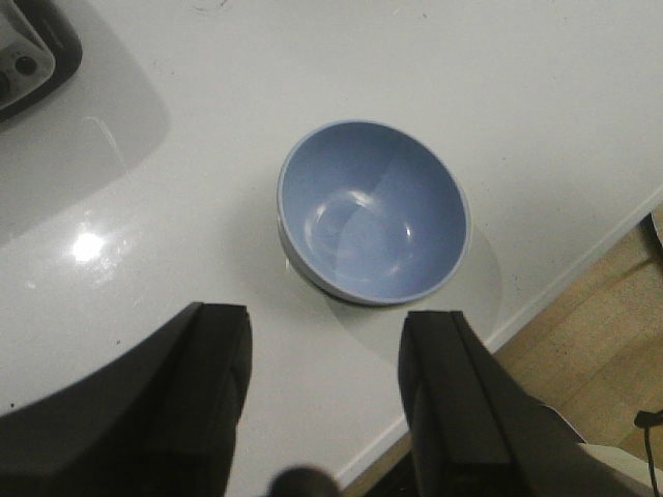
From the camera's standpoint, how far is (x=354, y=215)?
383 millimetres

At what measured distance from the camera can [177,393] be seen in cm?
8.7

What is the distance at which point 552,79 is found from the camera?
0.467 meters

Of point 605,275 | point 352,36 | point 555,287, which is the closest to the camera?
point 555,287

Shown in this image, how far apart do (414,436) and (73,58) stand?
436 millimetres

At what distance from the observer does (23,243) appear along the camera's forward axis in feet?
1.283

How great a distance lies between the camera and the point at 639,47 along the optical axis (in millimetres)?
485

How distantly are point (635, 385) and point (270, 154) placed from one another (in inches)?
41.44

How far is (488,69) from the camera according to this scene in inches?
18.42

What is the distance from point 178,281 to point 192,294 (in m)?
0.015

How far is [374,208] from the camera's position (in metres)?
0.389

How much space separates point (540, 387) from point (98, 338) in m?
0.983

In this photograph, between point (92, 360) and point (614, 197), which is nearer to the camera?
point (92, 360)

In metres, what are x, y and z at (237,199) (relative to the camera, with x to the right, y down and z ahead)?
(-0.077, -0.021, 0.411)

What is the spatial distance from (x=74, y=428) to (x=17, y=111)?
1.414 feet

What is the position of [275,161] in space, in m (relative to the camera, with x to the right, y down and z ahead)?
(-0.048, -0.054, 0.425)

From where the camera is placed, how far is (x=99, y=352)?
36.1 cm

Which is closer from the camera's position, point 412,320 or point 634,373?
point 412,320

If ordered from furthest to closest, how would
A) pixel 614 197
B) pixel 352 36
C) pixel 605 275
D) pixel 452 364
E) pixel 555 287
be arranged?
1. pixel 605 275
2. pixel 352 36
3. pixel 614 197
4. pixel 555 287
5. pixel 452 364

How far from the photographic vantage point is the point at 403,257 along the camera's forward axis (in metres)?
0.374

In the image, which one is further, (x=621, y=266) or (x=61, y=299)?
(x=621, y=266)

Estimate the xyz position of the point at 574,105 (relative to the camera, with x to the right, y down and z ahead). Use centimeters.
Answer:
(21.6, -10.7, 45.7)

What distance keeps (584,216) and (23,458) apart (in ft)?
1.414
